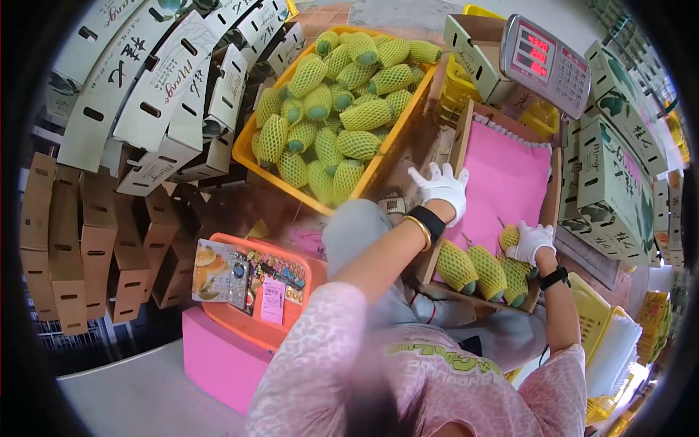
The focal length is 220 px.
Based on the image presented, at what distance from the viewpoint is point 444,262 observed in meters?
0.412

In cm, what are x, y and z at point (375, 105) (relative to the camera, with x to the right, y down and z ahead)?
(4.3, -27.2, 47.9)

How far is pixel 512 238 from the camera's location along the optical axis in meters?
0.414

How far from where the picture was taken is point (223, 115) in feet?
1.502

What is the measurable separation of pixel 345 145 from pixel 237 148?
320 millimetres

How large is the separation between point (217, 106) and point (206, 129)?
0.250 ft

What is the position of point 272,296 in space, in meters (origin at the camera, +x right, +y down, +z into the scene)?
(-0.258, 0.230, 0.612)

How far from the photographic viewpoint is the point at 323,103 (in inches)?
19.34

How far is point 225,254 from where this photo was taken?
62.7 centimetres

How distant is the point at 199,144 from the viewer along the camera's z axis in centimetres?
39.1

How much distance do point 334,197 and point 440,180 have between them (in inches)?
11.31

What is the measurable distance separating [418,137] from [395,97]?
1.156 feet

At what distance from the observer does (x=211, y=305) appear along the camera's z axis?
1.963 feet

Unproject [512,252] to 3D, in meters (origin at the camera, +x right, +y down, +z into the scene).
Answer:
(0.336, 0.068, 0.395)

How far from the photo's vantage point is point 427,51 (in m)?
0.477

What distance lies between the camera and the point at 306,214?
83.2 centimetres
